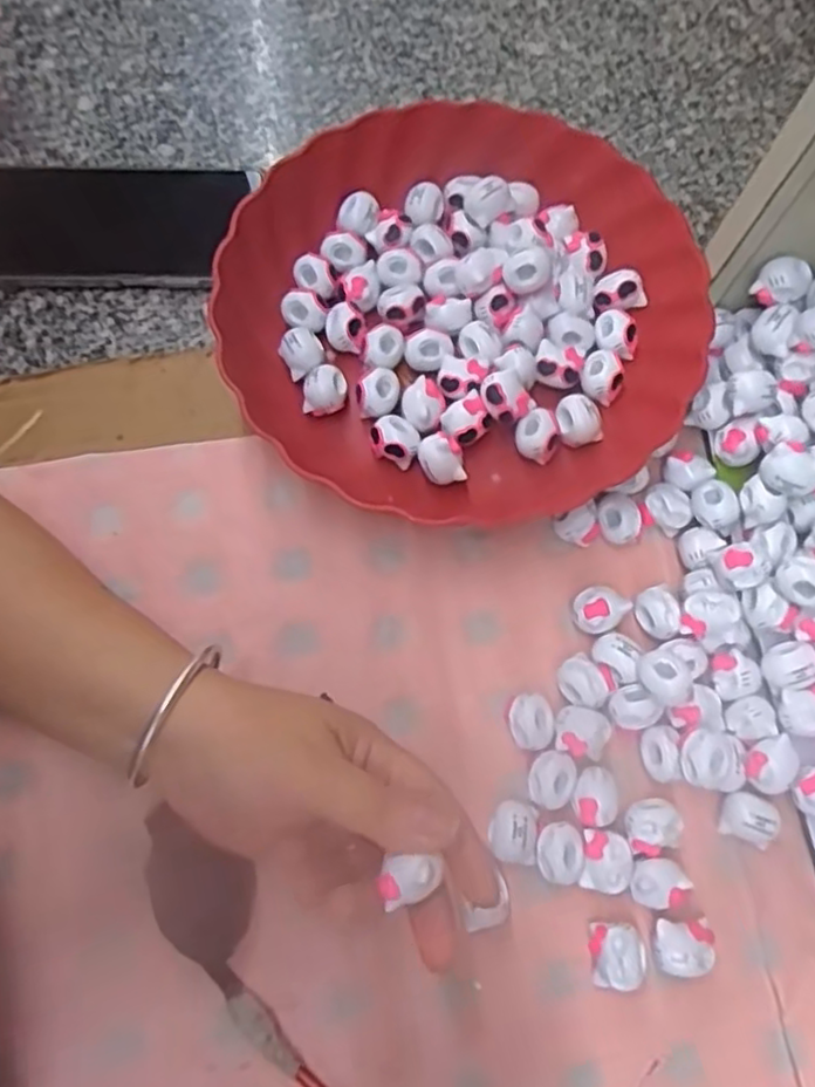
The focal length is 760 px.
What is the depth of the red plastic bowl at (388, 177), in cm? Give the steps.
Edges: (208, 312), (712, 312)
Physical span ≈ 26.7 cm
Span in the image = 712 - 208 = 504 px
Depth = focal length · physical span / span in the image = 760 · 26.7 / 504 = 40.3 cm
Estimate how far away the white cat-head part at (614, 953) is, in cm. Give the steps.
Edges: (618, 922), (618, 992)
Physical span ≈ 3.0 cm
Span in the image = 992 - 922 = 70 px
Depth = focal length · physical span / span in the image = 760 · 3.0 / 70 = 32.6 cm
